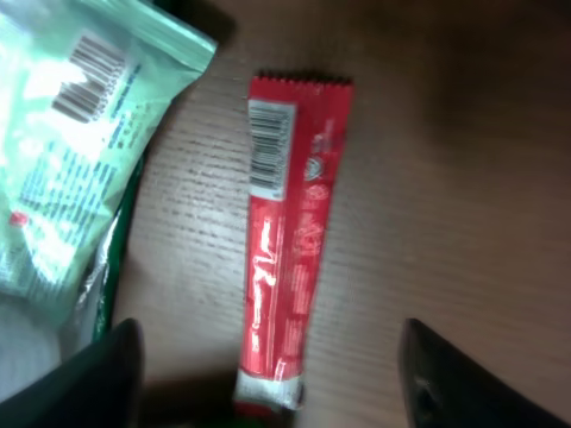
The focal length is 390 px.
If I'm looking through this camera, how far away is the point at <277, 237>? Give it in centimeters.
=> It's about 14.3 cm away.
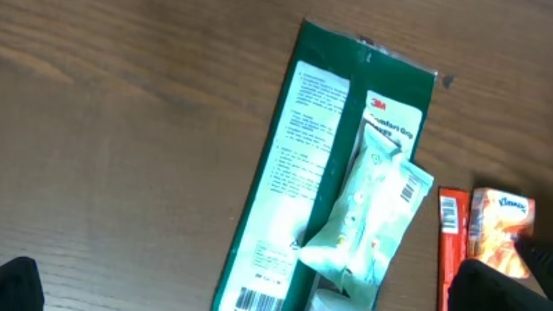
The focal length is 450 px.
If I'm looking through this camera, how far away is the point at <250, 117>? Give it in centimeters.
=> It's about 39.1 cm away.
